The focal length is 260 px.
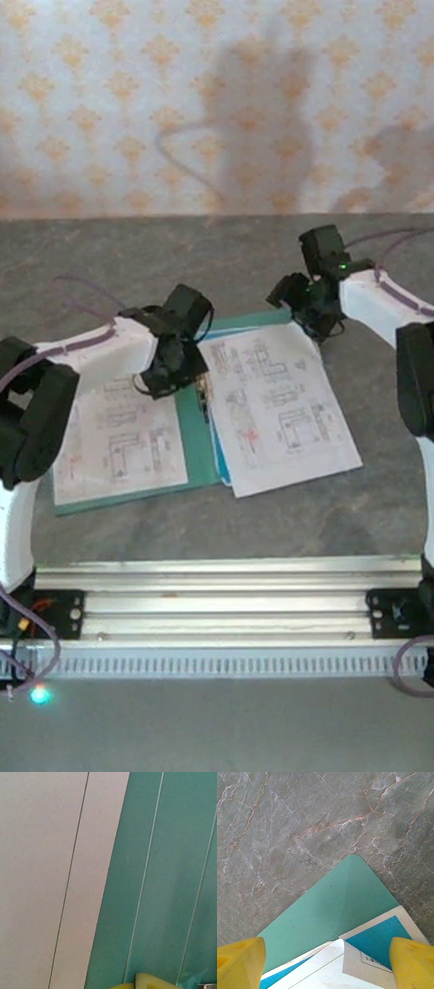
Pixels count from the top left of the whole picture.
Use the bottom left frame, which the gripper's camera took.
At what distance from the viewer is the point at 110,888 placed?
8.8 centimetres

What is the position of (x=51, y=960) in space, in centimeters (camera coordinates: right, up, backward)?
(-2.0, -2.8, -9.0)

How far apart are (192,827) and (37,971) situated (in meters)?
0.07

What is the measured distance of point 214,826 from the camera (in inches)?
3.58

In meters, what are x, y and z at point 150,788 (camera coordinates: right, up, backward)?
(0.014, 0.031, -0.086)

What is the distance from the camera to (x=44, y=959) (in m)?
0.09

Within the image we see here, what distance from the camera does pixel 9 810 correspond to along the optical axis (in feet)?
0.26

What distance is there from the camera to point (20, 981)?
9.0 centimetres

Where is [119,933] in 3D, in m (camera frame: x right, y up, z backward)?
(0.004, -0.019, -0.092)

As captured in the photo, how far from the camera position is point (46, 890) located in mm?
85

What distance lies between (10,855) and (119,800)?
0.04m

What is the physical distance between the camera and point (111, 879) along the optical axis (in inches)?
3.45

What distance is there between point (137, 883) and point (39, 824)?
3.7 cm

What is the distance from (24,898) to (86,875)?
0.02 metres

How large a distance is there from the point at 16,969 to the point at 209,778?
0.09 metres

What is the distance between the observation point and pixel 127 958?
94 millimetres

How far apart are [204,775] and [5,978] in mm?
98

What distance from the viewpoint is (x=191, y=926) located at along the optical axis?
0.10 m
